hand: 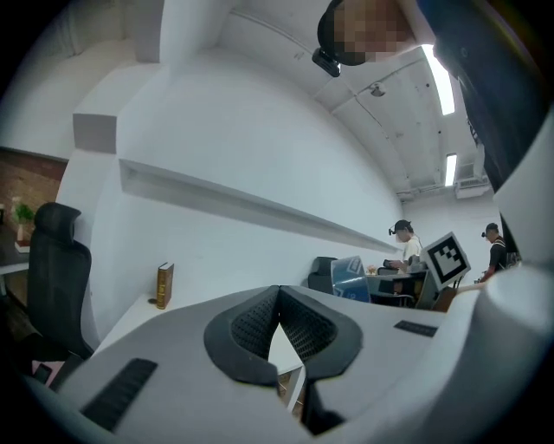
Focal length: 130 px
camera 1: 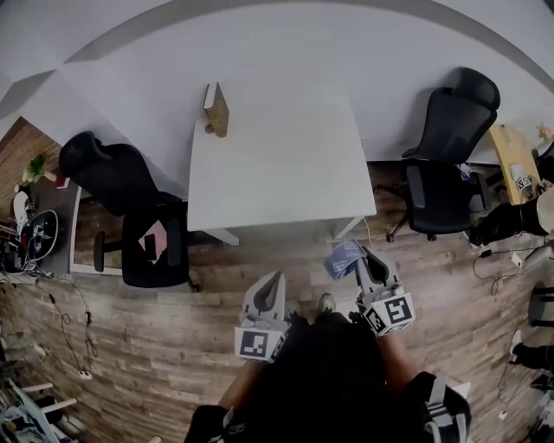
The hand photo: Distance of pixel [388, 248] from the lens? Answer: 2.61 m.
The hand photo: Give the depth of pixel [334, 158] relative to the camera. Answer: 1.34 m.
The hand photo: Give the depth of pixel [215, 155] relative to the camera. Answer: 0.68 m.
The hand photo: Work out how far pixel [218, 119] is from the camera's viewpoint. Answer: 0.69 m.
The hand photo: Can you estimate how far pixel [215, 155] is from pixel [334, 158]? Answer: 1.25 m.
